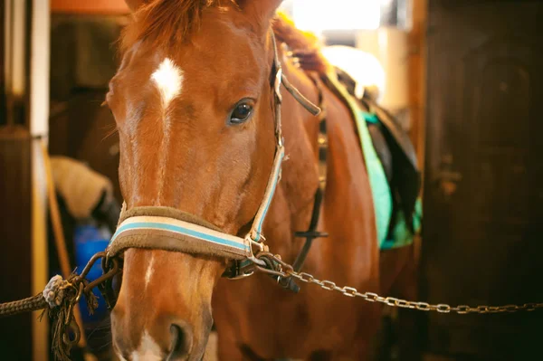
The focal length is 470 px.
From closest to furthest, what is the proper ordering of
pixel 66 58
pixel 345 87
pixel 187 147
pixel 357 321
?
pixel 187 147 → pixel 357 321 → pixel 345 87 → pixel 66 58

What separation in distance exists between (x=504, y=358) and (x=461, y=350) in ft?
1.02

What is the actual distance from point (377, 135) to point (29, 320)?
2.14 metres

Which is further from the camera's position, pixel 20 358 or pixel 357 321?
pixel 20 358

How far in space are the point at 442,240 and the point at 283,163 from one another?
8.08 ft

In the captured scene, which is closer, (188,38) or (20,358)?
(188,38)

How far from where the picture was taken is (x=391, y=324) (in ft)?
10.3

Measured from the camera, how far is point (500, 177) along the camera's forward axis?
135 inches

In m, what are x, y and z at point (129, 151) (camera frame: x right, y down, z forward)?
(-0.32, -0.07, 1.06)

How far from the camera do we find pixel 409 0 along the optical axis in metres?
4.13

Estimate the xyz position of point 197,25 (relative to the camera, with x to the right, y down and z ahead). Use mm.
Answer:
(-183, -383, 1155)

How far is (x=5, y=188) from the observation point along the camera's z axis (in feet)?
8.40

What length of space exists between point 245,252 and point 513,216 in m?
2.93

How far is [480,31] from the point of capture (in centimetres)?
338

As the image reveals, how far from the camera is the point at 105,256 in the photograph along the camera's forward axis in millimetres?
1107

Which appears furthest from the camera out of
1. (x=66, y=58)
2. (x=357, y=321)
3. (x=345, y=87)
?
(x=66, y=58)

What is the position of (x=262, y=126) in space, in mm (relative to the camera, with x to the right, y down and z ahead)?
(-23, -145, 1245)

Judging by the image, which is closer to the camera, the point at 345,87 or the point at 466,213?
the point at 345,87

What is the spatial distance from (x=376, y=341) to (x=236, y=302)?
732mm

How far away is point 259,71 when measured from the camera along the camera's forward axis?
121 centimetres

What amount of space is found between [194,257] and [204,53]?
18.9 inches

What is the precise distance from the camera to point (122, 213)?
1.11 m

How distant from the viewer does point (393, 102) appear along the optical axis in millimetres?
4109
